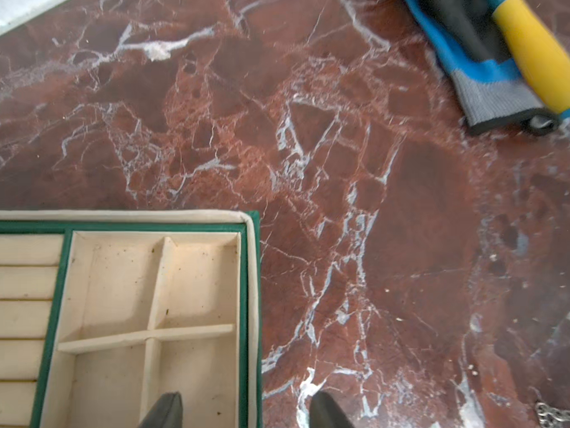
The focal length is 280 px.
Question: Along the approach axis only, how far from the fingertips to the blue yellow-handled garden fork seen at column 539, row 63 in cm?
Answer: 19.7 cm

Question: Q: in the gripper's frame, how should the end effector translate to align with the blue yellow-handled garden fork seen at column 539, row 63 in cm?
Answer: 23.3 cm to the right; 10.9 cm up

